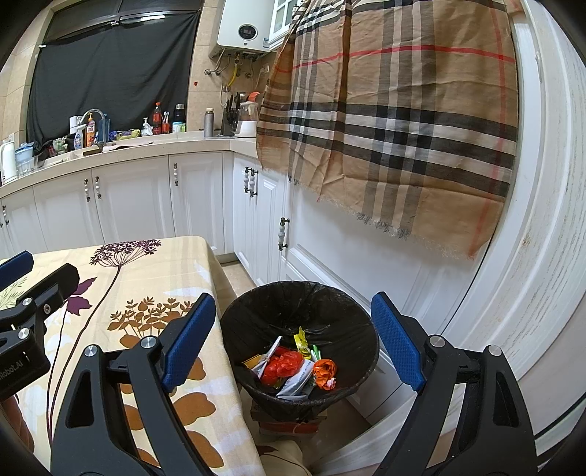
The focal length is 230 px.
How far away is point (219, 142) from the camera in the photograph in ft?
3.398

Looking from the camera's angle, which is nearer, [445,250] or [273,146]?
[445,250]

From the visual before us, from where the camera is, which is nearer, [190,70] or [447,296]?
[447,296]

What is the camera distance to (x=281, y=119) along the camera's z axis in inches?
22.37

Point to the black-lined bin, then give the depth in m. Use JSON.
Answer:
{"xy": [330, 304], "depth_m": 0.452}

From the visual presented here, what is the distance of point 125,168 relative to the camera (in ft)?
2.748

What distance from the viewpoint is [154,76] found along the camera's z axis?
1086mm

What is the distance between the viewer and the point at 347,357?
1.162 ft

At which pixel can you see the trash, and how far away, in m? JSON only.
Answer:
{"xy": [293, 370], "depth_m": 0.345}

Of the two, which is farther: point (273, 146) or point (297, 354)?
point (273, 146)

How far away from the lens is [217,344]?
0.226 m

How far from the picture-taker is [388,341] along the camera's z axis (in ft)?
0.296

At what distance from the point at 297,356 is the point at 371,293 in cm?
21.5

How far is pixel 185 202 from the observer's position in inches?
43.12

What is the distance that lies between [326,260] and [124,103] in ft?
5.589

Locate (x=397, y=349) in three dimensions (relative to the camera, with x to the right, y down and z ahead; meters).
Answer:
(0.044, 0.048, 0.080)

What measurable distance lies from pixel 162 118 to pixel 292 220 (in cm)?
136.1

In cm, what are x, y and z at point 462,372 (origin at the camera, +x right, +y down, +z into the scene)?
(6.2, 5.0, 5.4)

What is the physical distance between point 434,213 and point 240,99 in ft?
4.789
